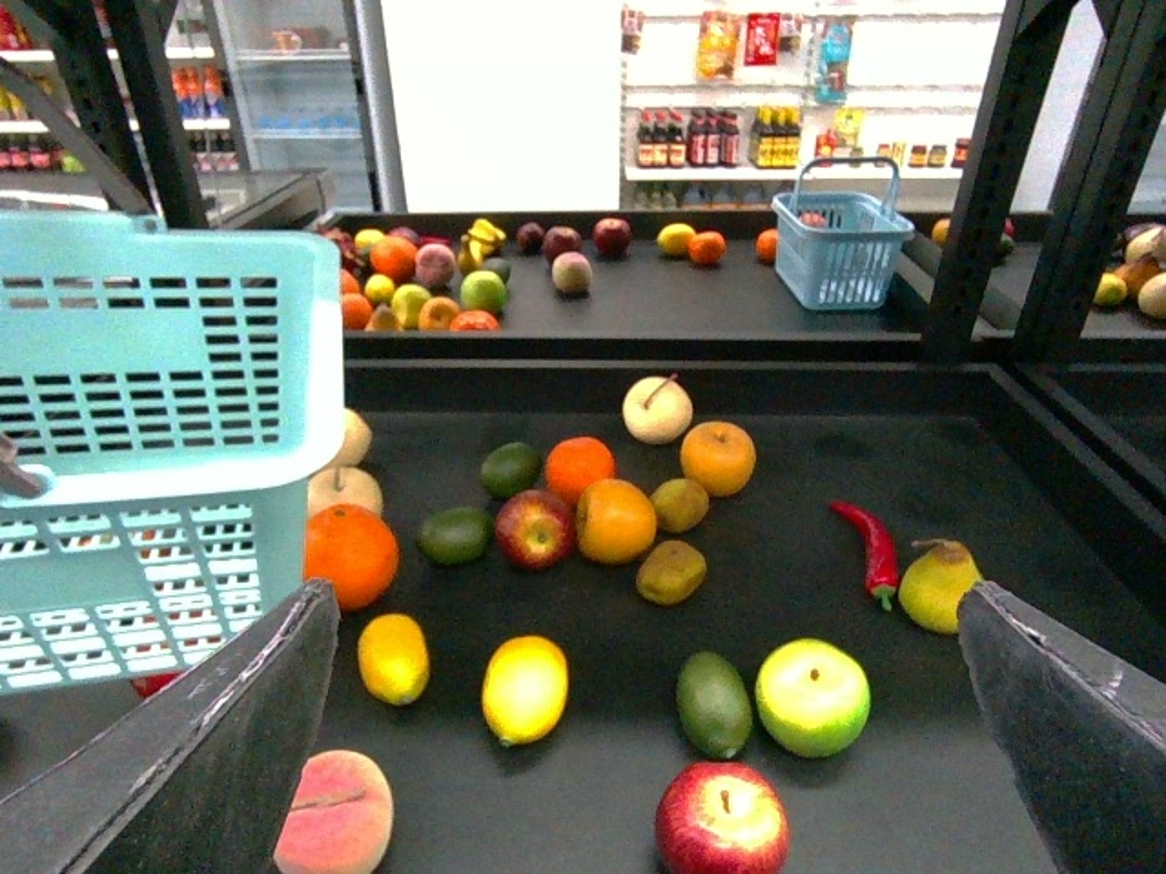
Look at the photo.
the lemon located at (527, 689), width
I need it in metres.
0.069 metres
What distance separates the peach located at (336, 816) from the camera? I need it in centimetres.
45.5 centimetres
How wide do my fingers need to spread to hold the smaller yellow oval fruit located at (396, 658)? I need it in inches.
2.3 inches
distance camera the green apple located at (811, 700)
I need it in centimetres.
53.8 centimetres
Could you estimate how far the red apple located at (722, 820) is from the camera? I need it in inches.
18.0 inches
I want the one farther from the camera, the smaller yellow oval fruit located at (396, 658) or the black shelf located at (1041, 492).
The black shelf
